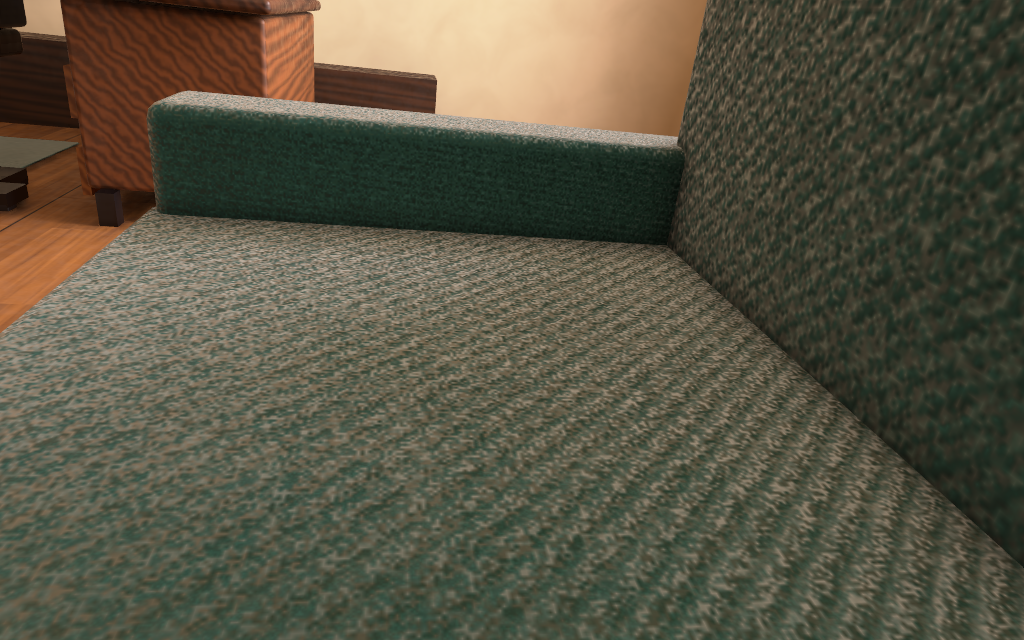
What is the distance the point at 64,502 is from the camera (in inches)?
13.99

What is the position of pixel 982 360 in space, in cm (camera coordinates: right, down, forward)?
(30.3, 2.6, 42.7)

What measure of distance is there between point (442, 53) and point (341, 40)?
632 mm

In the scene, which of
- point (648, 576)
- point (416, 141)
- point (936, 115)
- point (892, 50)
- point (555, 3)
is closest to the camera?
point (648, 576)

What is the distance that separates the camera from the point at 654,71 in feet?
14.852

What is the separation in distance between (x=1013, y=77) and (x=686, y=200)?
0.459 m

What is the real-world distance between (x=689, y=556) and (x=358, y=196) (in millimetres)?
611

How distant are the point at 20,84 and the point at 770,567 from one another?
447.8 cm

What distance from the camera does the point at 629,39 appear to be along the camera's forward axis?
4.413m

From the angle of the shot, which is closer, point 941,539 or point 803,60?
point 941,539

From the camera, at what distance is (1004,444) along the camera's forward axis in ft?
1.344

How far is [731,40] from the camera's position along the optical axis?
76.3cm

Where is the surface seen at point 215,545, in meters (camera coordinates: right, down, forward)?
(-0.152, 0.116, 0.340)

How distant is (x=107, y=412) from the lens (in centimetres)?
43.2

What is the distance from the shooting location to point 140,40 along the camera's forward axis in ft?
7.097

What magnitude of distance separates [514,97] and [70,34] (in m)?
2.798

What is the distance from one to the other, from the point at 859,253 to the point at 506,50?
163.84 inches

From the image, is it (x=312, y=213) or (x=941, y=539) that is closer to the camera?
(x=941, y=539)

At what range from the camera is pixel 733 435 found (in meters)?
0.492

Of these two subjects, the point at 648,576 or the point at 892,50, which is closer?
the point at 648,576

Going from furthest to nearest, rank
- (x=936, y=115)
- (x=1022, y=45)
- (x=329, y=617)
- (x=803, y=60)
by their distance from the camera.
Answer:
(x=803, y=60) → (x=936, y=115) → (x=1022, y=45) → (x=329, y=617)

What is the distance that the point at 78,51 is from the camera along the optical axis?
215.0cm

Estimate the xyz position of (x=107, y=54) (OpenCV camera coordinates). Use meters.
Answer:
(-1.321, -0.867, 2.166)
